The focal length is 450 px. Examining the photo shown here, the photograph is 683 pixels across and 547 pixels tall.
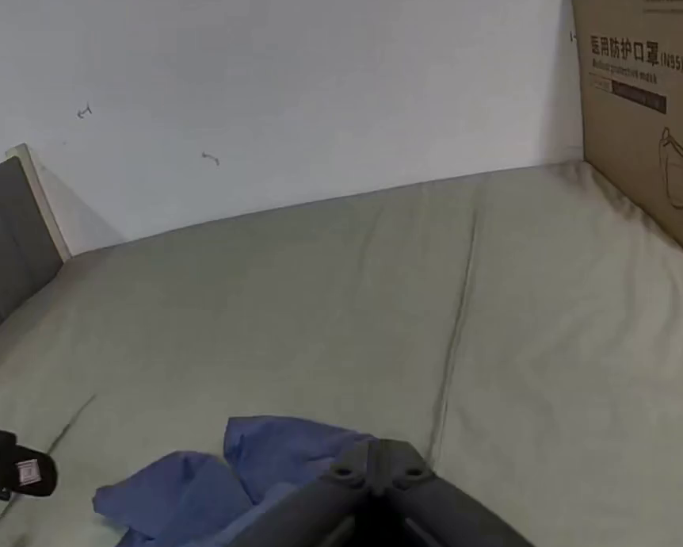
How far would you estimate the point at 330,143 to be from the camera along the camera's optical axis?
105.0 cm

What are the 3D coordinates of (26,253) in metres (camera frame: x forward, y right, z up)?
(1.083, -0.896, 0.050)

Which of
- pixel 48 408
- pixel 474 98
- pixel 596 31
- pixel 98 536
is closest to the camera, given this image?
pixel 98 536

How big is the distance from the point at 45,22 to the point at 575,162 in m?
1.443

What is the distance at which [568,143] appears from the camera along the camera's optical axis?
98.6cm

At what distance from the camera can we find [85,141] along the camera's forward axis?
43.20 inches

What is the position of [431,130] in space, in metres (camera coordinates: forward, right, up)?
(1.011, 0.209, 0.338)

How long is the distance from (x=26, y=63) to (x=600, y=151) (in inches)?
59.90

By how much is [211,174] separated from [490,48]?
2.461ft

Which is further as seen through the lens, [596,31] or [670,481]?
[596,31]

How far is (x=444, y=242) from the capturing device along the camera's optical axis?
0.756 m

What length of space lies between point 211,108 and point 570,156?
89.9 cm

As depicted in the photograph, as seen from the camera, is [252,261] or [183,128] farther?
[183,128]

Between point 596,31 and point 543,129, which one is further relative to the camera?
point 543,129

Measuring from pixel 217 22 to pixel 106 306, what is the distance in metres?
0.681

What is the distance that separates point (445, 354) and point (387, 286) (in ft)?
0.618

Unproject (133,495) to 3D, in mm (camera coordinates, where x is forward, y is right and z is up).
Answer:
(395, -215, -224)

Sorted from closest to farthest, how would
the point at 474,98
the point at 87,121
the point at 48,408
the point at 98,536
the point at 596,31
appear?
1. the point at 98,536
2. the point at 48,408
3. the point at 596,31
4. the point at 474,98
5. the point at 87,121

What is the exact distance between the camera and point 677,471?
290 mm

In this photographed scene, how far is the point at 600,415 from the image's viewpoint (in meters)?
0.371

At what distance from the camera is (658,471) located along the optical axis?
0.299 meters

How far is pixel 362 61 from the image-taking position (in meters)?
0.949

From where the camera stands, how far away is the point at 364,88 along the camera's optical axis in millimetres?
979
